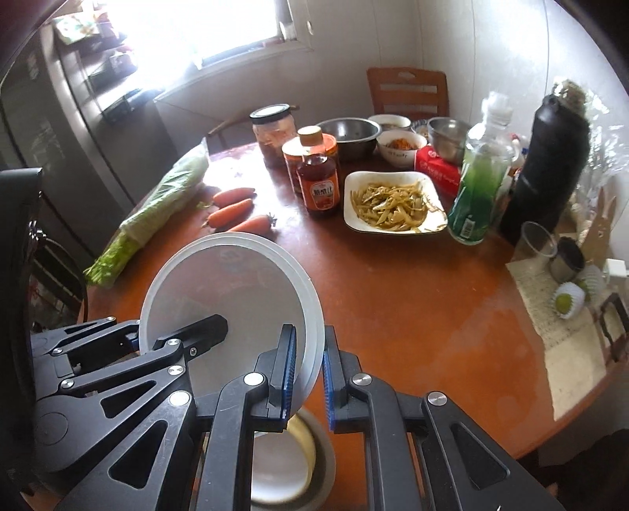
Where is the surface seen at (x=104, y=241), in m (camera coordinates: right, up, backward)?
(-1.051, 0.143, -0.908)

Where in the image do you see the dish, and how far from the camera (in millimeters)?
(274, 467), 198 millimeters

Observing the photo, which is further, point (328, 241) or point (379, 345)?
point (328, 241)

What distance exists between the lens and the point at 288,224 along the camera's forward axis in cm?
41.8

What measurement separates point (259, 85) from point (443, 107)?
970mm

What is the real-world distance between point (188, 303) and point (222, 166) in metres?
0.601

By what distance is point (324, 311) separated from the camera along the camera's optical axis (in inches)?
12.17

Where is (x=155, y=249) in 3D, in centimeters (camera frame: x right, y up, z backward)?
(-33.6, 4.3, -45.2)

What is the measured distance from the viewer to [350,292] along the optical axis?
31.9cm

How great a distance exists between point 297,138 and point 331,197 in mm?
160

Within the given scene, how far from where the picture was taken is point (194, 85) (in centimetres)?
93.2

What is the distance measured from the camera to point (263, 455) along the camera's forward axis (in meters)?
0.208

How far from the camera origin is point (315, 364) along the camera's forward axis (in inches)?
3.86

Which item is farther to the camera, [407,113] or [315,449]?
[407,113]

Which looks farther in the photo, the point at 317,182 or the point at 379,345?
the point at 317,182

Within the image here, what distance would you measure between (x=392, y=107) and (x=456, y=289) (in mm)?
1092

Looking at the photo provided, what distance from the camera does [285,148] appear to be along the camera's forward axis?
40.5 centimetres

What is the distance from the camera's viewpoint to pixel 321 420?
0.751 feet
